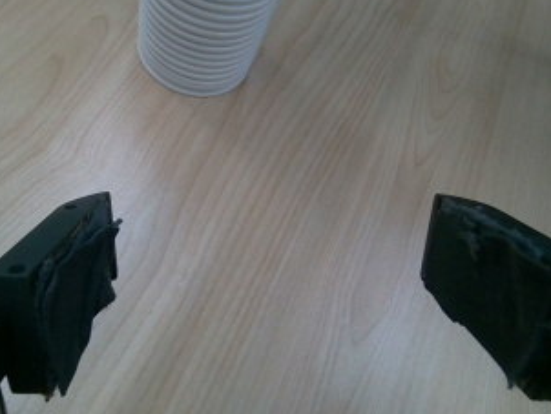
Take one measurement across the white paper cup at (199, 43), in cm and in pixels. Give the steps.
Real size ≈ 6.9 cm
Edges: (139, 43), (259, 43)
Size in pixels = 259 - 139 = 120 px
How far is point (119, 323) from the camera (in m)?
0.183
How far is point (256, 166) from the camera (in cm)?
23.2
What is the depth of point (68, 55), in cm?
23.1
